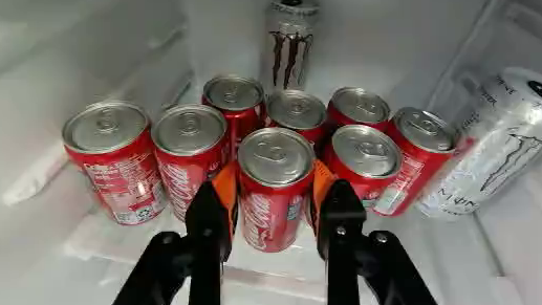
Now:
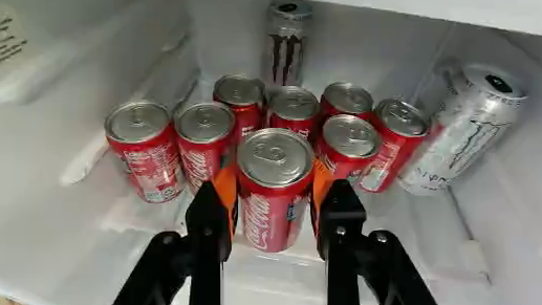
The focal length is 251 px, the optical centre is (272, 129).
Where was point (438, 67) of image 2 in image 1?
[458, 75]
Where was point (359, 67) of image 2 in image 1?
[368, 73]
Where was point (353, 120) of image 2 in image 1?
[367, 131]
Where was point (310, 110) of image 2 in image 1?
[316, 118]
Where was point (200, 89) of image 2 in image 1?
[191, 95]
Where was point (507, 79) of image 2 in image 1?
out of view
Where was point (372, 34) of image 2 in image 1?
[384, 36]
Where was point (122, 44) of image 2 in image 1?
[94, 34]
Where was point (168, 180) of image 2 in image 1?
[143, 199]
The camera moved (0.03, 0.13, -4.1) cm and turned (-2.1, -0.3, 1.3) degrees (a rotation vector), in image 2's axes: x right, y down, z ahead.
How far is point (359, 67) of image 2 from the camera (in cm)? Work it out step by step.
Same point in image 1: (368, 73)
Lens distortion: small
Corrected for the turn = (368, 73) rotated by (2.1, 0.3, -1.3) degrees = (369, 61)
Disparity in x = 369 - 359 = 10 px
Pixels from centre = 369 - 272 = 97 px
Depth = (focal length * move right - pixels from centre * move ahead) / disparity = (251 * 0.03 - 97 * (-4.1)) / 10 = (7.53 - (-397.7)) / 10 = 405.23 / 10 = 40.5 cm
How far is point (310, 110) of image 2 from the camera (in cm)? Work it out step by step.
Same point in image 1: (316, 118)
Lens distortion: small
Corrected for the turn = (316, 118) rotated by (2.1, 0.3, -1.3) degrees = (317, 108)
Disparity in x = 317 - 310 = 7 px, too small to triangulate
Depth by eye ~ 25.7 cm
